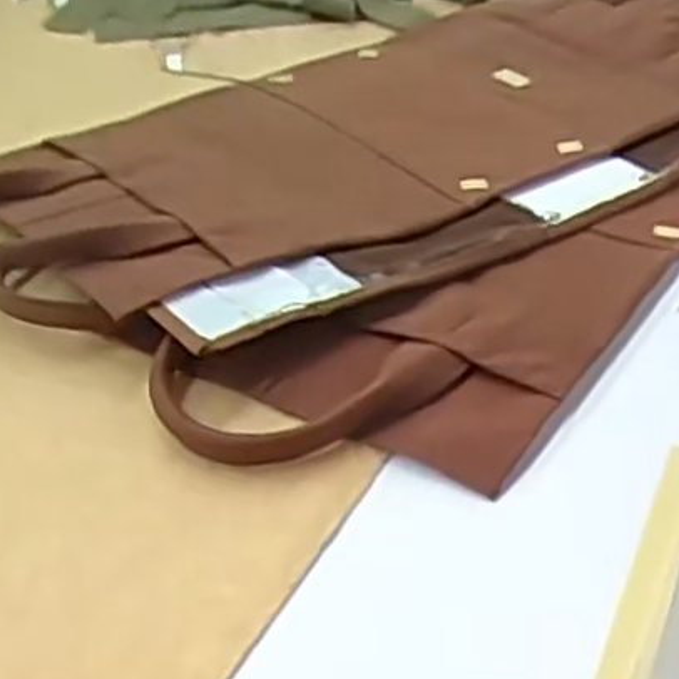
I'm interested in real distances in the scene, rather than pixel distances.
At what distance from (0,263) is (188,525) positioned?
18.6 cm

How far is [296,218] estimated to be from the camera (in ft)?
1.845

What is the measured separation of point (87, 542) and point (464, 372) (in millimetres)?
174

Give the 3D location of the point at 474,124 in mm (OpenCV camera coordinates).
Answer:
(84, -133, 683)

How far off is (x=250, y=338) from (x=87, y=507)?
4.02 inches

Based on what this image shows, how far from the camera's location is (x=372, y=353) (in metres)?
0.495

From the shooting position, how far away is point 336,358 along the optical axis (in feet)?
1.615

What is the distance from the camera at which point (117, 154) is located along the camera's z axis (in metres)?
0.643

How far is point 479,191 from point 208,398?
20.5 cm

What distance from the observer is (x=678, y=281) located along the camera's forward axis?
21.57 inches

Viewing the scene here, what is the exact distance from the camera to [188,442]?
0.455 m

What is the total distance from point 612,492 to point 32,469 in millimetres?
239

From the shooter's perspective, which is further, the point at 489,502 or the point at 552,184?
the point at 552,184

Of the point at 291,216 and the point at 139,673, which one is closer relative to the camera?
the point at 139,673

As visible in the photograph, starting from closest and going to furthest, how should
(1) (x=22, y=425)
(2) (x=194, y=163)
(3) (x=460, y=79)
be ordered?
(1) (x=22, y=425) → (2) (x=194, y=163) → (3) (x=460, y=79)

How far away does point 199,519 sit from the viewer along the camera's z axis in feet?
1.402

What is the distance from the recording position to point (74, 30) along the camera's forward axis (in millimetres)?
856

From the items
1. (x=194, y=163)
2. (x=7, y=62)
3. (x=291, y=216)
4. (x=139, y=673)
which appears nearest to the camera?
(x=139, y=673)

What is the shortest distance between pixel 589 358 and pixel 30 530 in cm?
24.9

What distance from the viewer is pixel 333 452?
44.6 cm

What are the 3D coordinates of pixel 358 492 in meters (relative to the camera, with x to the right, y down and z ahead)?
(0.008, 0.061, 0.431)

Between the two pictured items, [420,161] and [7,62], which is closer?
[420,161]

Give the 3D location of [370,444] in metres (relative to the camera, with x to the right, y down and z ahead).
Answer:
(0.013, 0.044, 0.452)
